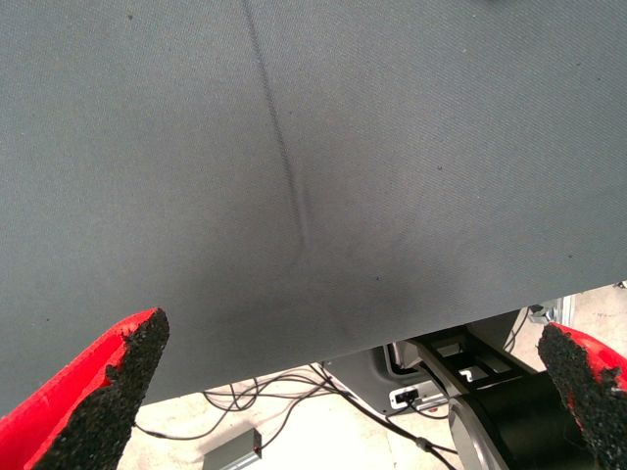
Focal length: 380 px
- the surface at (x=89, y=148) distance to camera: 15.0 centimeters
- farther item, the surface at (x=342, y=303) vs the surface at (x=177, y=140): the surface at (x=342, y=303)
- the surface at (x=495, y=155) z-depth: 17.6 centimeters
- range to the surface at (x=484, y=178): 17.8 centimeters
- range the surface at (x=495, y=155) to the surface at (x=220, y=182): 12.5 centimeters
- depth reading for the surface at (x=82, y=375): 7.0 centimeters
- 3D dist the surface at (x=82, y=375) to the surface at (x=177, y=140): 10.7 centimeters
